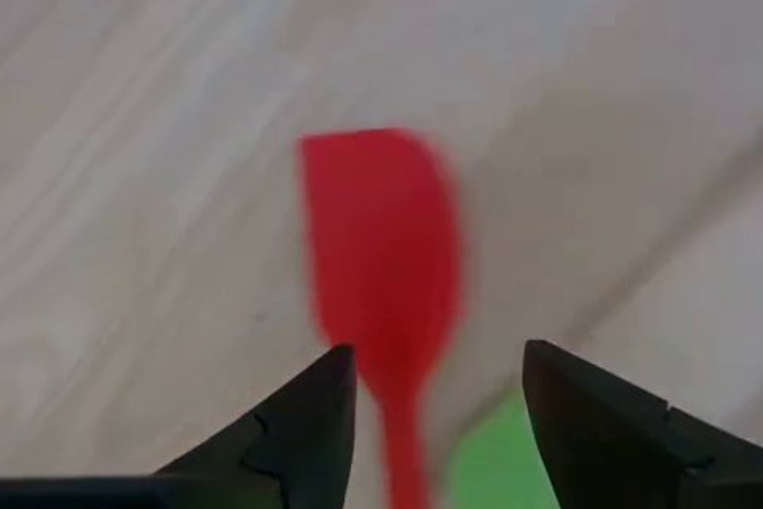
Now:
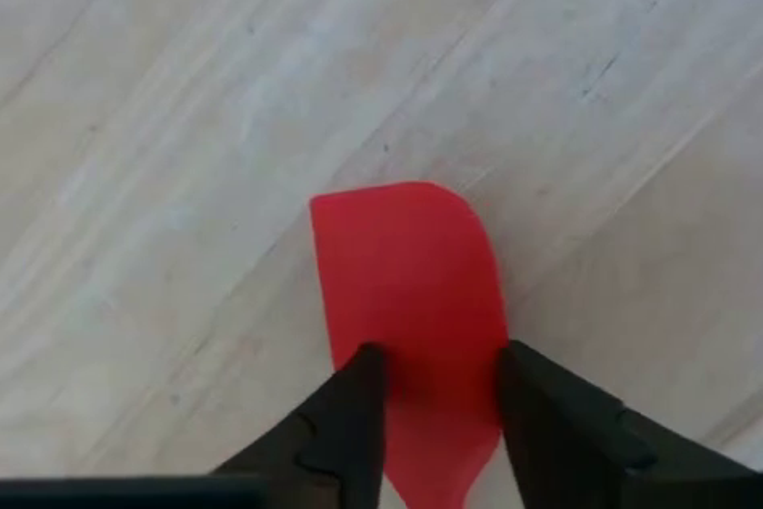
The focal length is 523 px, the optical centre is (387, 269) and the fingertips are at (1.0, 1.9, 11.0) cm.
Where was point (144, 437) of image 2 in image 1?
[118, 356]
